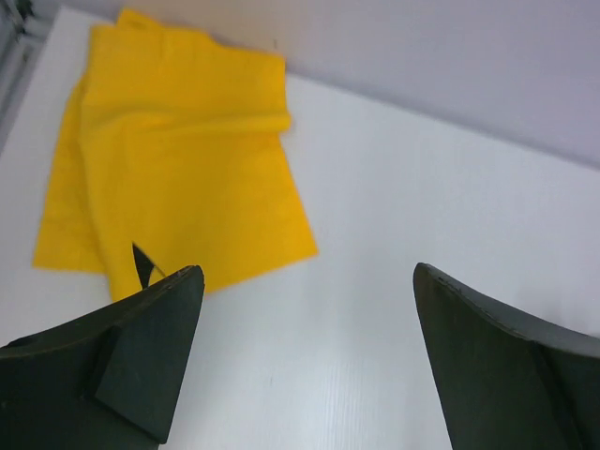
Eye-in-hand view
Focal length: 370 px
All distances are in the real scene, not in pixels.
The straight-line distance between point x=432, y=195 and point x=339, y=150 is 16.1 cm.
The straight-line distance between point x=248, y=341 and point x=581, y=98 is 58.6 cm.
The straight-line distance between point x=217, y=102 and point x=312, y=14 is 16.6 cm.
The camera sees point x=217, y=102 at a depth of 48.9 cm.
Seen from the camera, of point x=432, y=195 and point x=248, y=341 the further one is point x=432, y=195.
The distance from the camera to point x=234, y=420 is 41.2 cm.
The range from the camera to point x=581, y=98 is 53.6 cm.
